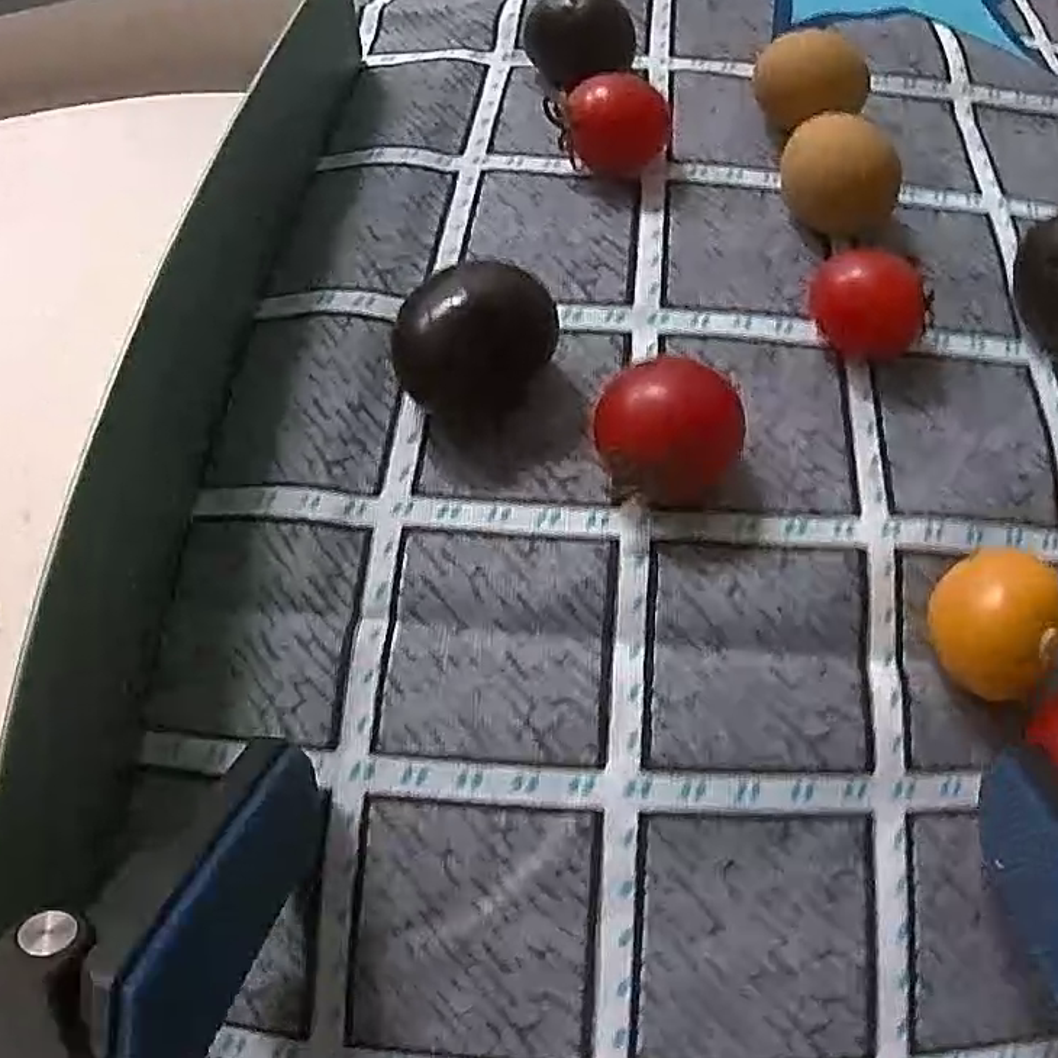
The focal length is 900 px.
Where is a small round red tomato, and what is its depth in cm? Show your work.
Location: (870, 305)
Opposite edges: (867, 248), (867, 358)
Span in the image = 358 - 248 = 110 px
Real span ≈ 2.0 cm
Depth = focal length × real span / span in the image = 900 × 2.0 / 110 = 16.4 cm
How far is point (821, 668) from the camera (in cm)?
13.3
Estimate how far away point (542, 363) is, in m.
0.15
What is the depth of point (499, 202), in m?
0.18
